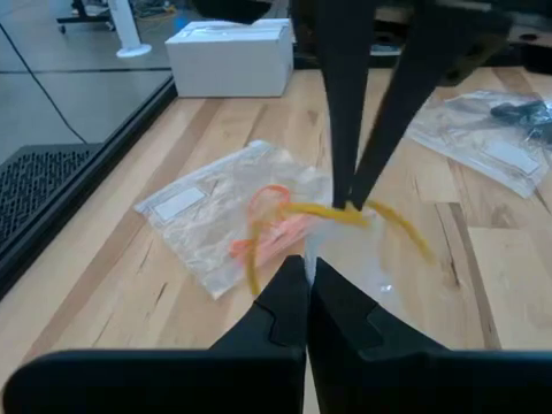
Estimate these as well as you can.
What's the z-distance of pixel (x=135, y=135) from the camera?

46.2cm

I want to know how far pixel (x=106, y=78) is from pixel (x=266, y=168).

282.4cm

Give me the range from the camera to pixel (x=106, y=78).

275.3cm

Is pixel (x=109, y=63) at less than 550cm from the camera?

Yep

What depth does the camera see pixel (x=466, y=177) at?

35.2cm

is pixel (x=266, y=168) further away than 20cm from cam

Yep

